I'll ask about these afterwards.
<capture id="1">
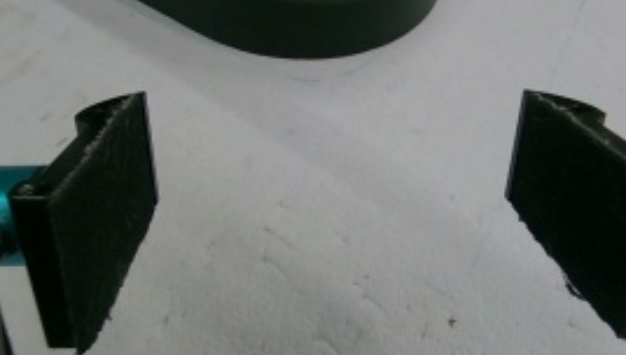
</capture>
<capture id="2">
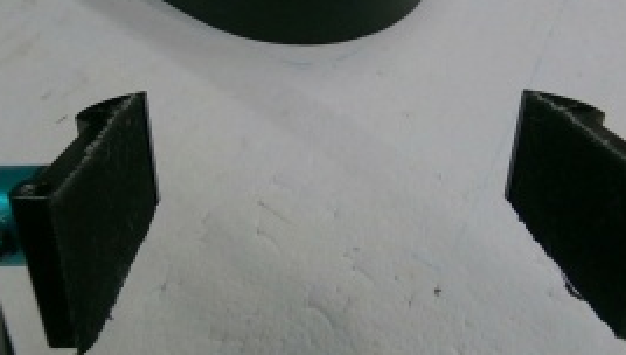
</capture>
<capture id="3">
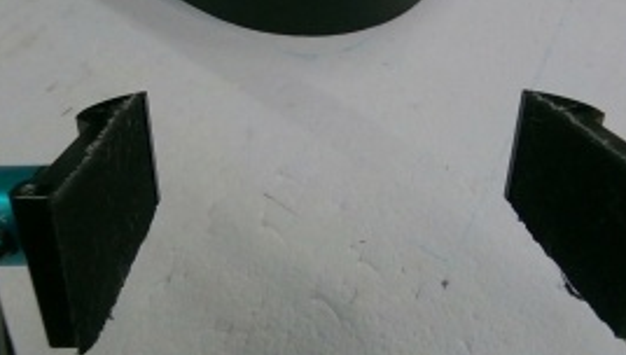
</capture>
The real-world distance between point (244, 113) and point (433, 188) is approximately 7.5 cm.
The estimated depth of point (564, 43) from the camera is 23.8 cm.
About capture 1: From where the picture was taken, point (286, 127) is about 19.4 cm away.
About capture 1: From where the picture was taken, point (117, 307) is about 15.0 cm away.
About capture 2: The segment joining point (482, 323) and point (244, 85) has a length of 12.3 cm.
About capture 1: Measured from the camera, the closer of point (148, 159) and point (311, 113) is point (148, 159).
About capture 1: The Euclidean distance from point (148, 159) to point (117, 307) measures 6.1 cm.
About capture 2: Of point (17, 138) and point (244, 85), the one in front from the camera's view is point (17, 138).
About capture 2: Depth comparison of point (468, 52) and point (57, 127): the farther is point (468, 52).
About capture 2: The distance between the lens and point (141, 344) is 14.4 cm.
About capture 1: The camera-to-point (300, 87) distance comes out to 20.6 cm.
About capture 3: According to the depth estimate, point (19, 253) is 7.8 cm from the camera.
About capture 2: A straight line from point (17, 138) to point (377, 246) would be 13.4 cm long.
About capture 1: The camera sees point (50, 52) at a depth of 20.5 cm.
